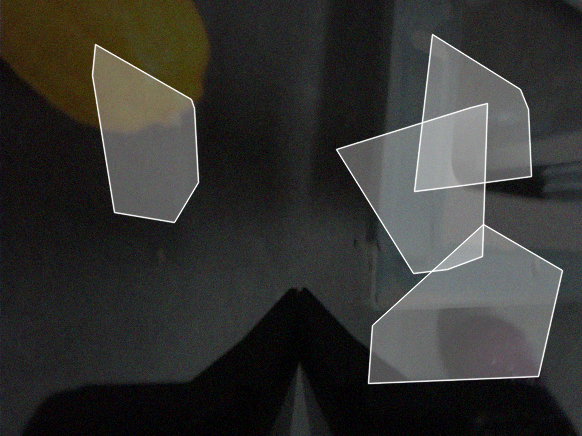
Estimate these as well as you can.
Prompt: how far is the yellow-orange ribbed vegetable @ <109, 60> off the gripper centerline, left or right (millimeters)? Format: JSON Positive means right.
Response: {"right_mm": -47}

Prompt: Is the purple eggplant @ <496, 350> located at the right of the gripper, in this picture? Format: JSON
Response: {"estimate": true}

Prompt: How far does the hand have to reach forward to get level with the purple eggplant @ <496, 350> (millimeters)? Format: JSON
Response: {"estimate_mm": 56}

